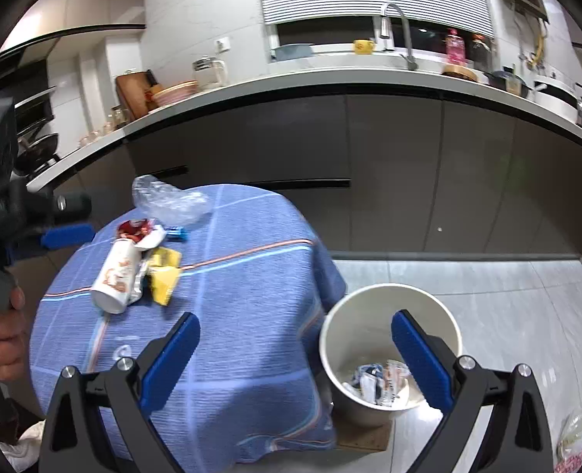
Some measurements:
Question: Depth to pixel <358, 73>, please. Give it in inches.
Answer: about 23.4in

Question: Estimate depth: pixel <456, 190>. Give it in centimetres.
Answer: about 74.3cm

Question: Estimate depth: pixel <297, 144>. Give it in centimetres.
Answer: about 79.9cm

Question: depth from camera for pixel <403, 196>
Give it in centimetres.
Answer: about 82.1cm

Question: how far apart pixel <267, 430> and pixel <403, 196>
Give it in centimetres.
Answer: about 85.4cm

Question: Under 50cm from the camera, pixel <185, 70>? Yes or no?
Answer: no

